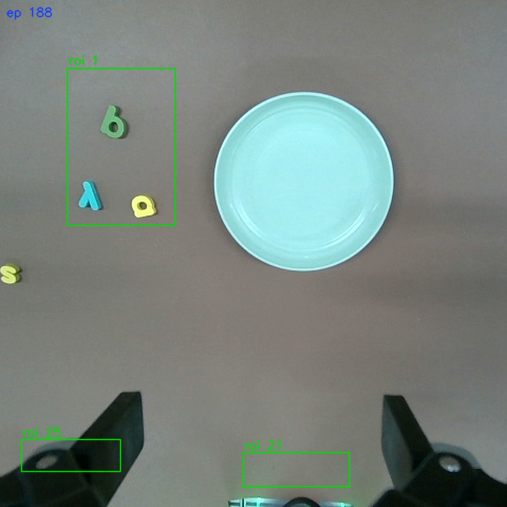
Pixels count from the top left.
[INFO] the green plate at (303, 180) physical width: 198 mm
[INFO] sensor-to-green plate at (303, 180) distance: 472 mm
